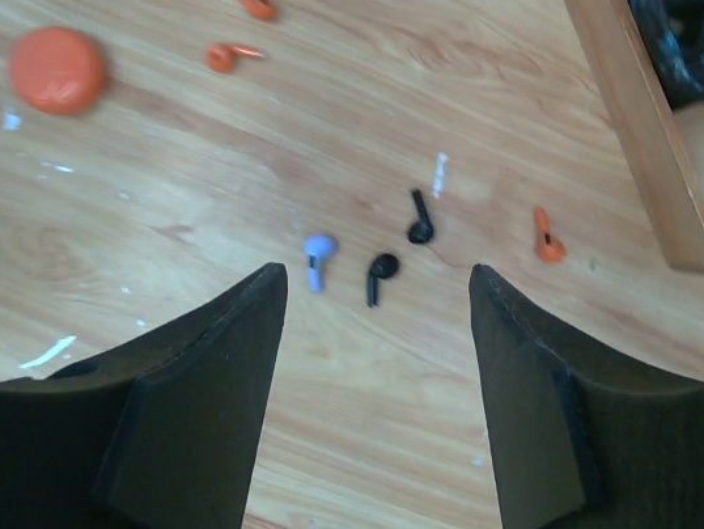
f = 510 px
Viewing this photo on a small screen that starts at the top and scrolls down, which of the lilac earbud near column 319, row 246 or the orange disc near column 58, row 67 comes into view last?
the lilac earbud
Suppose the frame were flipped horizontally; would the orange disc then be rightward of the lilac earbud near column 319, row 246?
yes
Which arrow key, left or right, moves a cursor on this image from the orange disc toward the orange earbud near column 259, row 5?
right
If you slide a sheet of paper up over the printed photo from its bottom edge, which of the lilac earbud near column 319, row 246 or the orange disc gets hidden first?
the lilac earbud
